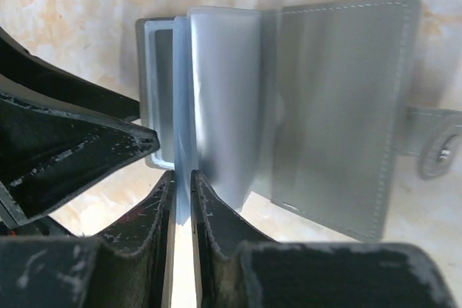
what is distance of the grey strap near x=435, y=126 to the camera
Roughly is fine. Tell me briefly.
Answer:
The grey strap near x=435, y=126 is at a depth of 5 inches.
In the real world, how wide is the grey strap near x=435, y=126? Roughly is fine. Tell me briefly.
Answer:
A gripper closing on the grey strap near x=435, y=126 needs an opening of about 1 inch.
